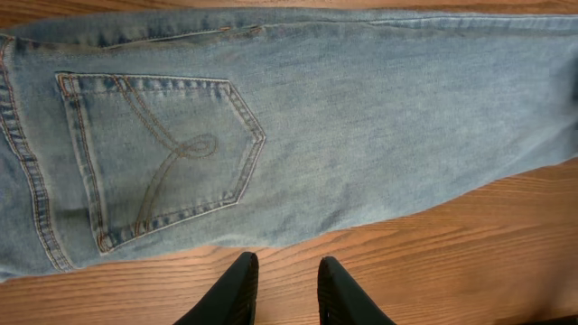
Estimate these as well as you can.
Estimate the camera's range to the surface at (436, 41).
299 millimeters
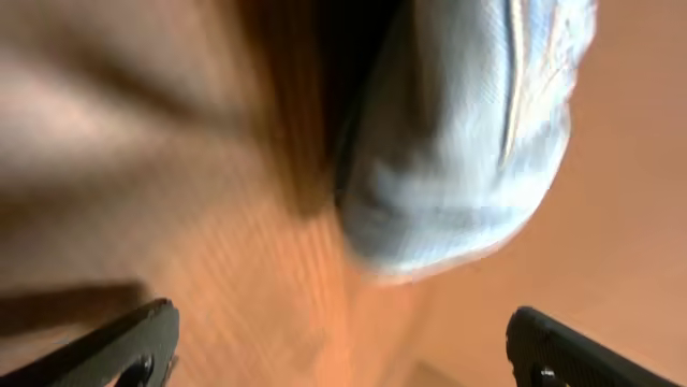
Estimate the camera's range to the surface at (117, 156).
73 millimeters
